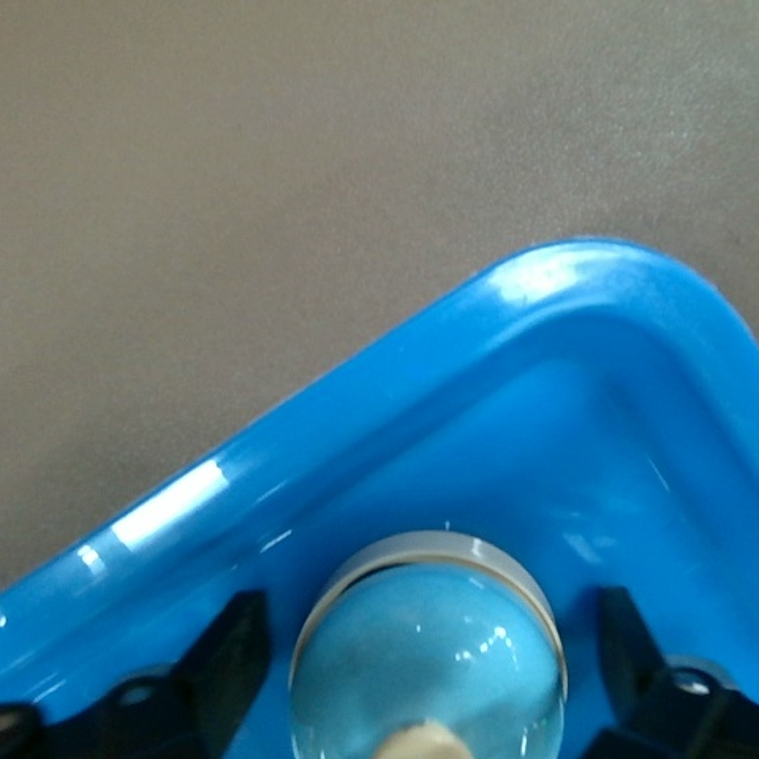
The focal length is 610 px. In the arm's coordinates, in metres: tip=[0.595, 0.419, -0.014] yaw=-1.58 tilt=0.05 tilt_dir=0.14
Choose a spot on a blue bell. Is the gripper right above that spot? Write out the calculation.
Blue bell: at (430, 655)
Going straight down, the gripper lands at: (431, 604)
Offset right in the picture ≈ 0.003 m
Offset up in the picture ≈ 0.010 m, after correcting for the viewing angle (in raw pixels, the point is below the landing spot)
Picture right, in the arm's axes = (cos(yaw), sin(yaw)) = (cos(-1.58), sin(-1.58)) = (-0.009, -1.000)
Picture up, in the arm's axes = (-sin(yaw), cos(yaw)) = (1.000, -0.009)
Move = offset right * picture right + offset up * picture up = 0.003 * (-0.009, -1.000) + 0.010 * (1.000, -0.009) = (0.010, -0.003) m
Goal = tip + move = (0.595, 0.419) + (0.010, -0.003) = (0.605, 0.416) m
Distance to move = sqrt(0.010^2 + (-0.003)^2) = 0.010 m
Lined up (within 0.02 m)? 0.010 < 0.02, so yes
